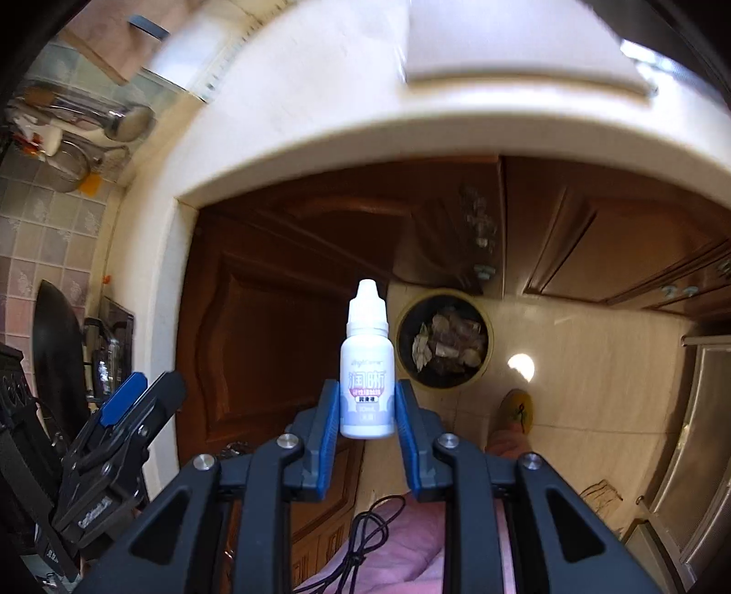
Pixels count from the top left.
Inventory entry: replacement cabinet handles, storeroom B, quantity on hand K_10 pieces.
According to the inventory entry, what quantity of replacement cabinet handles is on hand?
The quantity on hand is K_10 pieces.
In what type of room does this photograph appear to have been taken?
A kitchen
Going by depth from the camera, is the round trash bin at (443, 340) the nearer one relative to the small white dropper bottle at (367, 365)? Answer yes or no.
No.
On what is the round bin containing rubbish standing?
On the floor
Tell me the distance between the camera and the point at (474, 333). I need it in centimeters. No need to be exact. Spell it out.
Sixty-nine centimetres.
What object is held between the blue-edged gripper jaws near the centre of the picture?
A small white bottle
